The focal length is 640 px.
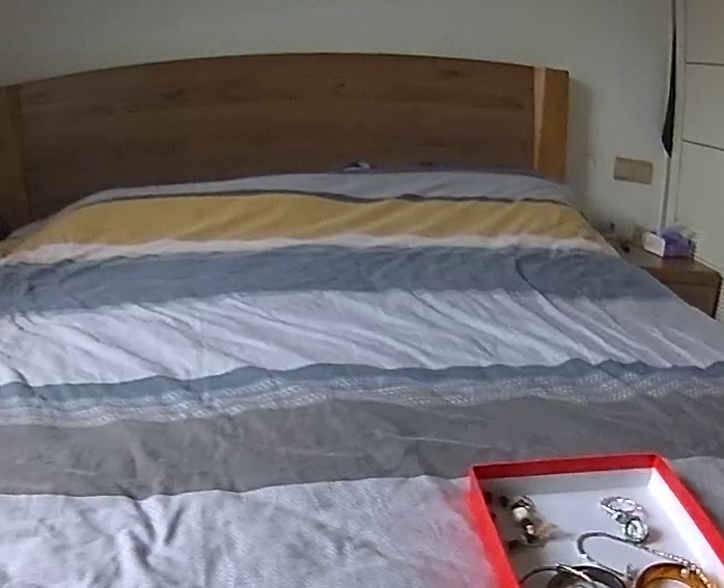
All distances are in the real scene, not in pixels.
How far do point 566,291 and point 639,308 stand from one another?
15.4 cm

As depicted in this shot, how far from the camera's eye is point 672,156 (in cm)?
222.3

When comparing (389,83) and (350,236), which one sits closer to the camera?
(350,236)

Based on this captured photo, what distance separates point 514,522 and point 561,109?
5.937 ft

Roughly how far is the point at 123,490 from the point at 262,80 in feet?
5.223

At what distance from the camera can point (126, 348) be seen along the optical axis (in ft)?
2.955

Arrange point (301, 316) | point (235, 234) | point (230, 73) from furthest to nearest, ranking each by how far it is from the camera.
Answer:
point (230, 73) → point (235, 234) → point (301, 316)

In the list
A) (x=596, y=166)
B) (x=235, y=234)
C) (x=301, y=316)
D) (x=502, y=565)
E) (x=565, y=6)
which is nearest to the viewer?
(x=502, y=565)

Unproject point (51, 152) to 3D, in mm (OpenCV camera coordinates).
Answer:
(-954, -494, 1840)

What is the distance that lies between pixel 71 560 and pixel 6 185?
1.750m

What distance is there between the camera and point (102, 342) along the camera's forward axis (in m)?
0.914

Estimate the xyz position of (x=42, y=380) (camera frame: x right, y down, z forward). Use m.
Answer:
(-0.436, 0.104, 0.794)

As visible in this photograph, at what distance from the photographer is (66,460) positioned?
0.607 metres

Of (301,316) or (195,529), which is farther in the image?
(301,316)

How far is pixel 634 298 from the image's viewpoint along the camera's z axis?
4.151 feet

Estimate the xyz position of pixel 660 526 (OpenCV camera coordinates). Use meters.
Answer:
(0.291, 0.202, 0.534)

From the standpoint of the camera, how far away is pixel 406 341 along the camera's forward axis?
94.1 cm

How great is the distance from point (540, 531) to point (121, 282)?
983mm

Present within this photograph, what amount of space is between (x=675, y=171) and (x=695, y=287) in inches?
20.44

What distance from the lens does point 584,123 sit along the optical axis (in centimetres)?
216.3

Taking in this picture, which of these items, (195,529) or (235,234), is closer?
(195,529)

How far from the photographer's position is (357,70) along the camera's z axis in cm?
194.3

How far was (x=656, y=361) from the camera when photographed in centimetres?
94.0
